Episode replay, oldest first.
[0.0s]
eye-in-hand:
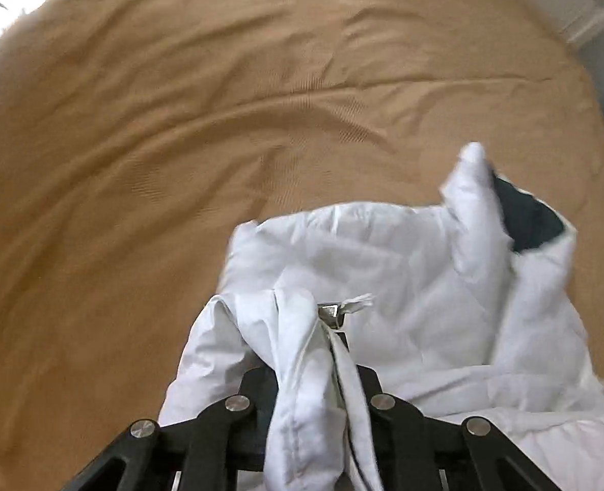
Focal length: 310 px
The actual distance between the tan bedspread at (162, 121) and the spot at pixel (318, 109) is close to 147 mm.
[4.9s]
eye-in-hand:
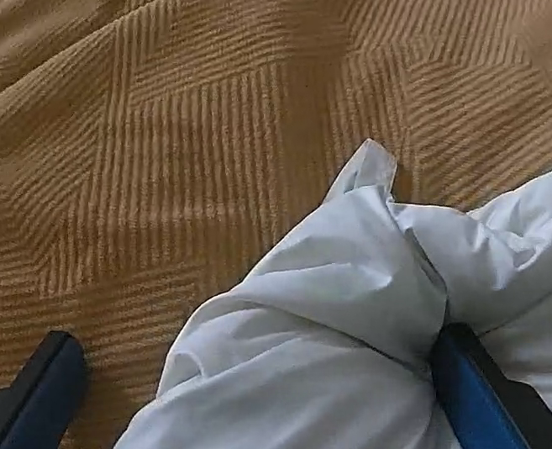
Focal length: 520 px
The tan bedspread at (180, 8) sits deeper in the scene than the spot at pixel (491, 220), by 53 mm.
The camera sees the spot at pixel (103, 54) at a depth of 156 mm.
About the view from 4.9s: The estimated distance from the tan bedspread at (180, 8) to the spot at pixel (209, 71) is 35 mm.
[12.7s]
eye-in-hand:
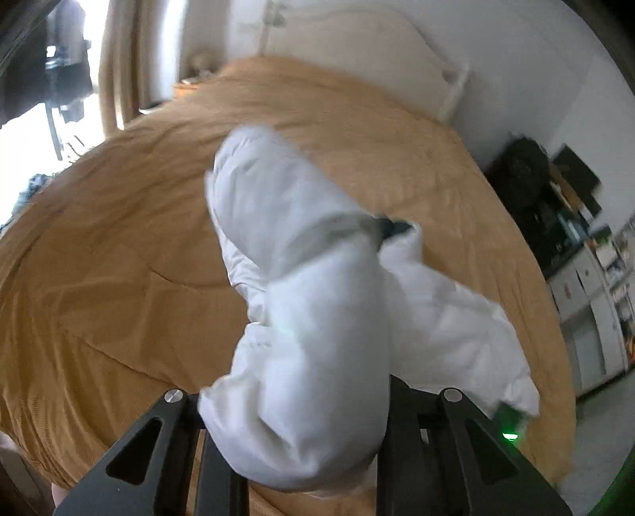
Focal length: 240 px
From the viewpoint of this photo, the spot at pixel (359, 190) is 537 mm away.
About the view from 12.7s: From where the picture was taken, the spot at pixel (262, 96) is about 832 mm away.
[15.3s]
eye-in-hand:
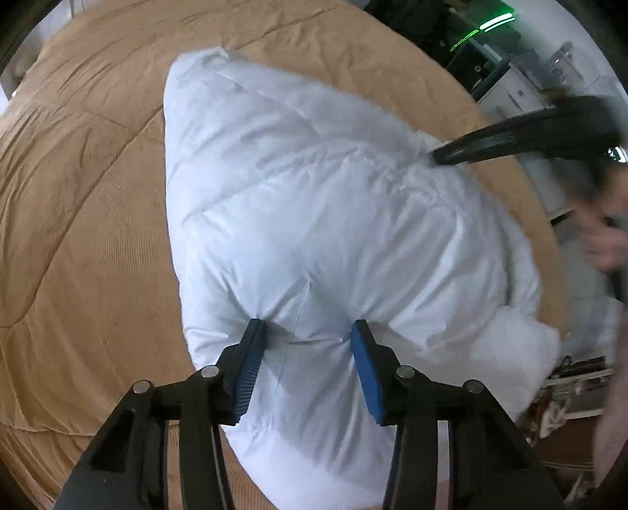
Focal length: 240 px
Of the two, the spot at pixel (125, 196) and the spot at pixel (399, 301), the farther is the spot at pixel (125, 196).
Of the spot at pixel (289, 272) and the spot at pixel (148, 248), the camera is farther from the spot at pixel (148, 248).
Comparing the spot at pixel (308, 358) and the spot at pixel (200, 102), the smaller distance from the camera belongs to the spot at pixel (308, 358).
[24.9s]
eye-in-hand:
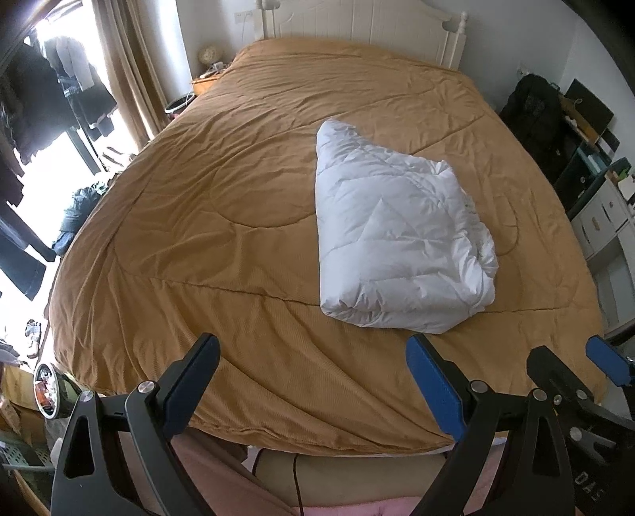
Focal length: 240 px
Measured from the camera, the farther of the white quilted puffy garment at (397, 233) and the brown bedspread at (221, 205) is the brown bedspread.
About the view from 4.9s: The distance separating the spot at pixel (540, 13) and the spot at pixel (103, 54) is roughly 146 mm.
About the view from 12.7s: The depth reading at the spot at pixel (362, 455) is 56 mm.
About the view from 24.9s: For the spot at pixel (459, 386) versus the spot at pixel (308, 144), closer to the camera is the spot at pixel (459, 386).
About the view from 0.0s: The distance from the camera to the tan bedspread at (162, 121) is 238 mm.
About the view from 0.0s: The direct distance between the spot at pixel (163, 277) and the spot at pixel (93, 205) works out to 84 mm.
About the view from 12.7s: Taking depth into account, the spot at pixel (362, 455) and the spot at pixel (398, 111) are 1601 mm apart.
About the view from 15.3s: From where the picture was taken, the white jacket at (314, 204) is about 123 mm away.
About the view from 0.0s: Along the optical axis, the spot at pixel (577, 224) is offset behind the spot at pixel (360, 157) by 95 mm.
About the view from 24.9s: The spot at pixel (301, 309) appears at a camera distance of 367 mm.
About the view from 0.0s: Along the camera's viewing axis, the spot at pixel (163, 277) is 210 mm out.
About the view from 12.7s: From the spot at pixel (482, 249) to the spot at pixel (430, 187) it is 244 mm.
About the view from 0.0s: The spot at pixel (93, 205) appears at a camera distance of 206 mm.
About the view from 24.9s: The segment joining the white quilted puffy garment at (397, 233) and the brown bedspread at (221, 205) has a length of 354 mm.
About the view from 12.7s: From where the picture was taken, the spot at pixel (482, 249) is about 525 mm away.
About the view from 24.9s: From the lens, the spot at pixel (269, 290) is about 380 mm away.
